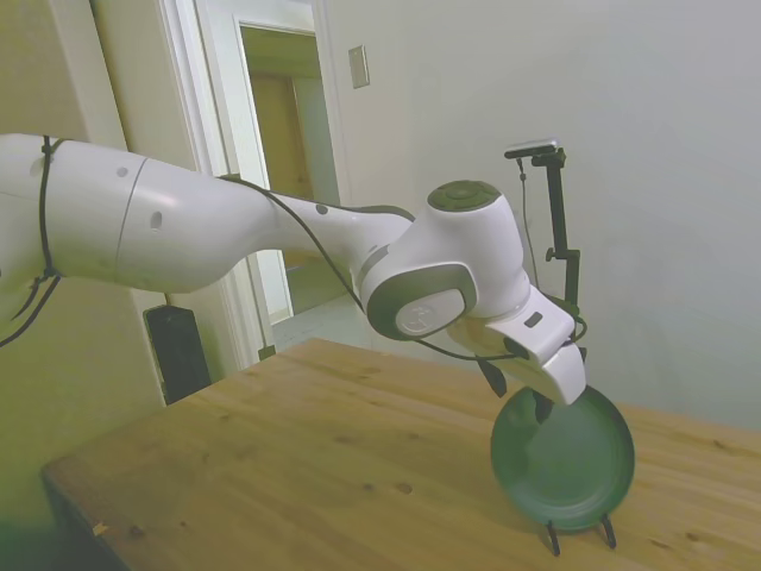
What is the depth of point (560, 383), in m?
0.488
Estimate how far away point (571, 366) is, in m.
0.491
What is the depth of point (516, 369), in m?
0.555
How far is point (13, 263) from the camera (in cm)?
33.3
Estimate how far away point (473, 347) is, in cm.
61.5
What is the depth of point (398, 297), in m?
0.440
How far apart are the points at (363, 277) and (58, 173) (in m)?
0.267
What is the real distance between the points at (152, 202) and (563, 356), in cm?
41.0
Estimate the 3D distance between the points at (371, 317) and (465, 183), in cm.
16.2
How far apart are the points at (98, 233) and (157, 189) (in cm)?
5.3
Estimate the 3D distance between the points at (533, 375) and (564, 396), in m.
0.042
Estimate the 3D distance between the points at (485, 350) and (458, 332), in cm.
4.9
